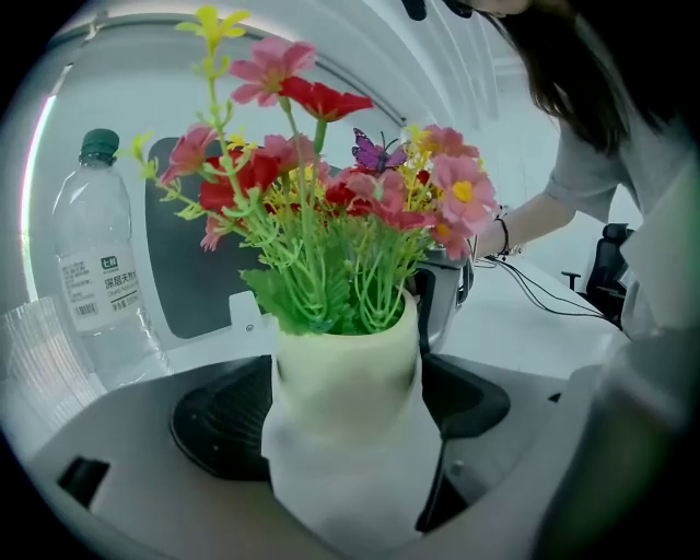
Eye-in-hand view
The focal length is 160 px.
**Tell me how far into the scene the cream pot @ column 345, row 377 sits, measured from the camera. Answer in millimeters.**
About 58 millimeters

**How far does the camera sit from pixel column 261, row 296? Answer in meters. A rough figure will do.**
About 0.06 meters

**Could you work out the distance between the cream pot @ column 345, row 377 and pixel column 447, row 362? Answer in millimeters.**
About 47 millimeters

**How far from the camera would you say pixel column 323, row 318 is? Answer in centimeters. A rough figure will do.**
About 6 centimeters

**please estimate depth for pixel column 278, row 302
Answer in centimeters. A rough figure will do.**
About 6 centimeters

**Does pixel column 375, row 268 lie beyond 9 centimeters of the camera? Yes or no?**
No

